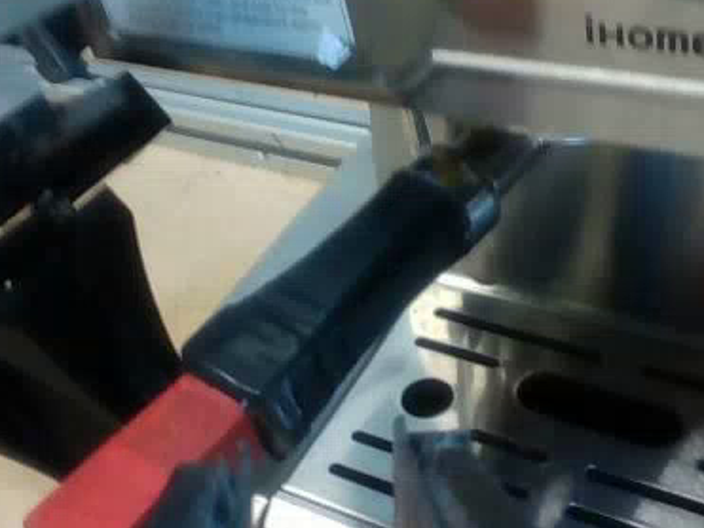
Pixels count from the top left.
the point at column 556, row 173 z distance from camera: 0.391 metres
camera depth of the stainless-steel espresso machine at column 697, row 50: 0.182 metres
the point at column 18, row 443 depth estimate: 0.258 metres
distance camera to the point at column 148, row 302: 0.265 metres
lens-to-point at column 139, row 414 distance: 0.236 metres
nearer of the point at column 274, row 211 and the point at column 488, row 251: the point at column 488, row 251
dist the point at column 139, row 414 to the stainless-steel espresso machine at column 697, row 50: 0.127 metres
